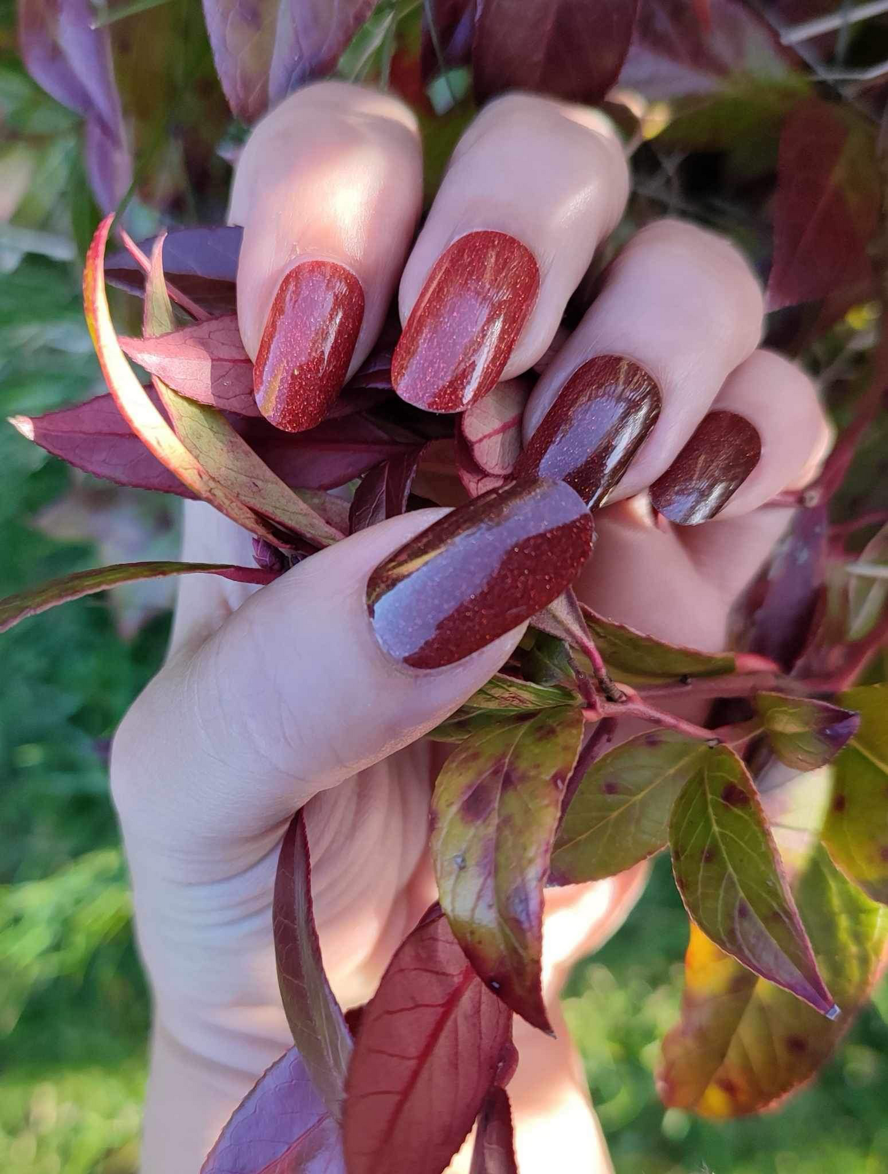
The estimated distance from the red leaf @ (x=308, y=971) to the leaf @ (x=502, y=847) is 3.6cm.
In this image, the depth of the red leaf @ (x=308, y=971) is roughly 13.5cm.
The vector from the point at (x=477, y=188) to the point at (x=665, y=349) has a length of 3.8cm.
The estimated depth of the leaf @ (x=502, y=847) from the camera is 11.5cm.
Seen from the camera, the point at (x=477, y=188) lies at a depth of 16.4cm.
